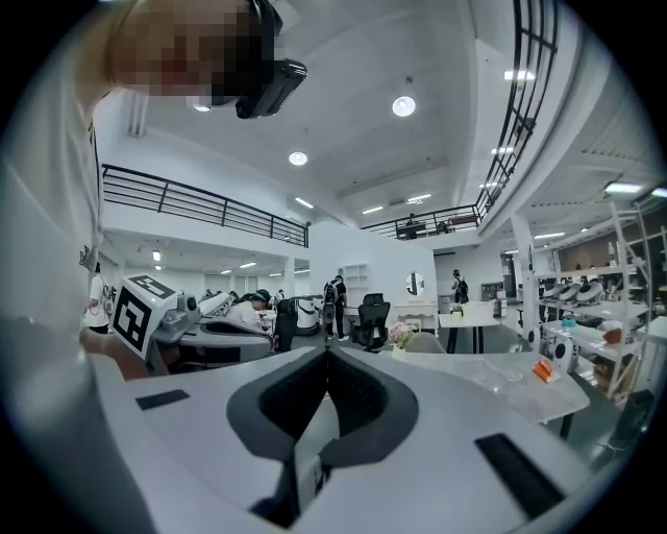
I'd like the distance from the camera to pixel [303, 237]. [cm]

The camera is 585.1 centimetres from pixel [303, 237].

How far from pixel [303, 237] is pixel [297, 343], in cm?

They're about 378.8 centimetres apart.

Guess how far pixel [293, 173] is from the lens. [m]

It's roughly 5.540 metres from the lens.

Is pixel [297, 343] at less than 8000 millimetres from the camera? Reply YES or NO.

YES.

